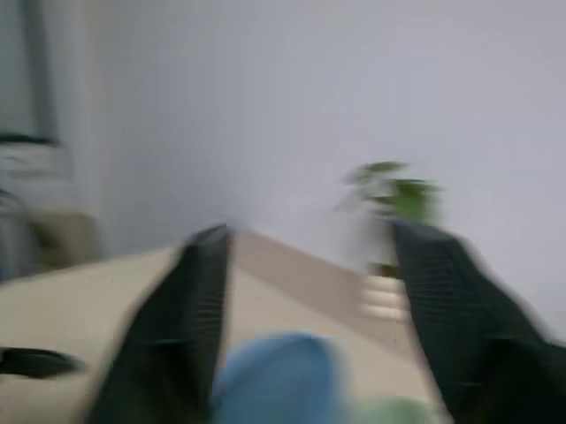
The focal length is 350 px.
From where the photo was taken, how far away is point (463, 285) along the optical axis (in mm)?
68

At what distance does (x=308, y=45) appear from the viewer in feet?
2.61

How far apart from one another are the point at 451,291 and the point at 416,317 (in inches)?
0.63

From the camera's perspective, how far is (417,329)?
83 millimetres

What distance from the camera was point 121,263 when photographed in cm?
78.3

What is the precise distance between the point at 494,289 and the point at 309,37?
83.5 cm

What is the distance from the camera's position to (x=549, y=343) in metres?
0.06

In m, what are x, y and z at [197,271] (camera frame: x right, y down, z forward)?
(-0.017, 0.013, 0.073)

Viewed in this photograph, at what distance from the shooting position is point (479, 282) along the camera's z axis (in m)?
0.07

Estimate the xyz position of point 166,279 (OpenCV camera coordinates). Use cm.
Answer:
(-2.3, 1.4, 7.3)

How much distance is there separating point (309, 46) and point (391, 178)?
384 mm

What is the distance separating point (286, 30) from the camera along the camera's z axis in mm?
823

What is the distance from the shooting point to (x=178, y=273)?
0.243ft

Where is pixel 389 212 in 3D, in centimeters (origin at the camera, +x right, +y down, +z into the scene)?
(20.1, 0.2, 63.0)

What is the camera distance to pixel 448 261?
7.2 centimetres
